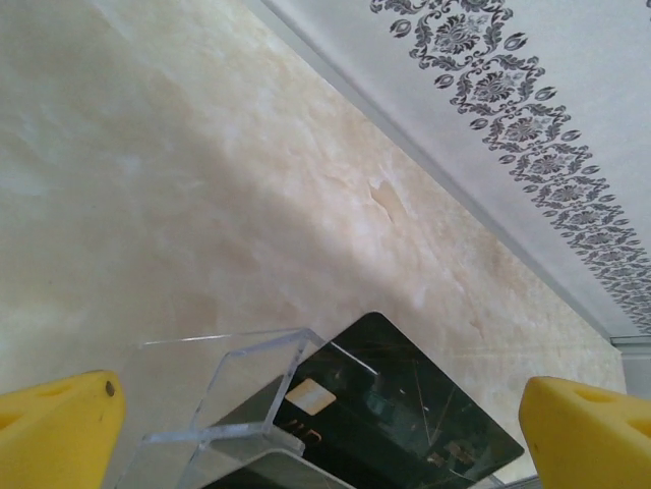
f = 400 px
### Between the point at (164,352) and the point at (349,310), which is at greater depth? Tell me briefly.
My answer is the point at (349,310).

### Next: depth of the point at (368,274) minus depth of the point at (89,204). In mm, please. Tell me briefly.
The gap is 113 mm.

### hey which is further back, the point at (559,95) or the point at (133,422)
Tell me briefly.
The point at (559,95) is further.

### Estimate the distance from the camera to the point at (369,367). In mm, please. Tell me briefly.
I'd say 97 mm.

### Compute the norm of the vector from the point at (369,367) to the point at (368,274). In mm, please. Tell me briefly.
Roughly 174 mm.

